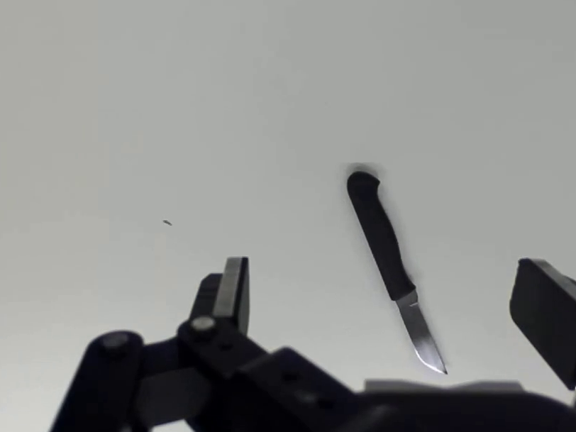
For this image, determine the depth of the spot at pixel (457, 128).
0.352 meters
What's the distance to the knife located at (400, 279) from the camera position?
0.369 meters
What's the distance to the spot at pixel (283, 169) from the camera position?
0.369 meters
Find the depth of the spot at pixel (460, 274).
0.371 meters
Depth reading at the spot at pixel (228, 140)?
0.369 meters
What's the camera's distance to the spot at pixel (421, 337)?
0.381 meters
